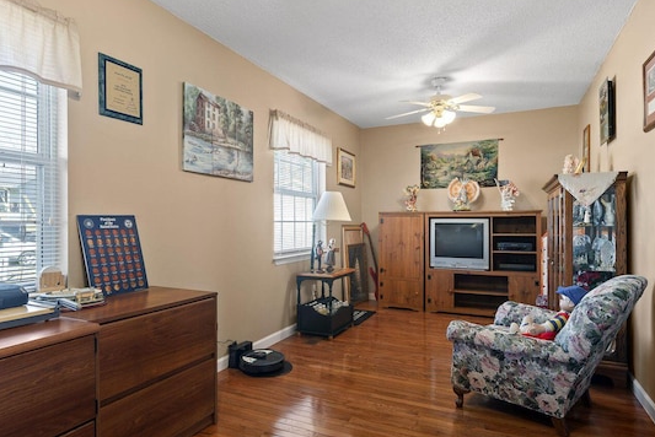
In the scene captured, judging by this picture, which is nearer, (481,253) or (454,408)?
(454,408)

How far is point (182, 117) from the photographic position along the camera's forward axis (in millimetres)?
2927

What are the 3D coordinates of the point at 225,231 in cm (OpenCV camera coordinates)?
(-85, 11, 333)

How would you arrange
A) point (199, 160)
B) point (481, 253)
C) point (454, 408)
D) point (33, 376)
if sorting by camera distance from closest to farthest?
point (33, 376) → point (454, 408) → point (199, 160) → point (481, 253)

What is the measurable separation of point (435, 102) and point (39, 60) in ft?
10.4

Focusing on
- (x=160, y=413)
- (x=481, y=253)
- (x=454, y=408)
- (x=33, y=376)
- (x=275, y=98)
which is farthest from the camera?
(x=481, y=253)

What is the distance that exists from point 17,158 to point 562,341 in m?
3.05

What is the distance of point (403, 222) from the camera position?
5.50 metres

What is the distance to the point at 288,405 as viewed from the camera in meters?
2.57

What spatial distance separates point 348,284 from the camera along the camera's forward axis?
5402 millimetres

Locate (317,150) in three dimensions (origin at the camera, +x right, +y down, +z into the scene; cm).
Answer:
(-11, -80, 472)

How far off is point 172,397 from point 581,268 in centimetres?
300

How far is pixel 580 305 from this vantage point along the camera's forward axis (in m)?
2.16

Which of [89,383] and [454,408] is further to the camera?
[454,408]

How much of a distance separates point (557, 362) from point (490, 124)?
160 inches

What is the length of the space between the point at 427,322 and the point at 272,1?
12.3 feet

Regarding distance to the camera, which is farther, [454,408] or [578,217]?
[578,217]

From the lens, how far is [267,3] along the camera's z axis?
2.73 m

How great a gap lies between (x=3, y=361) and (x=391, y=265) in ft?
15.3

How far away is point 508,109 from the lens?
529 cm

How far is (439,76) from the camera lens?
13.2 feet

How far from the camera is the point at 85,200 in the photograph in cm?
228

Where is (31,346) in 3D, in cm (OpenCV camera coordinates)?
(-105, 46, 141)
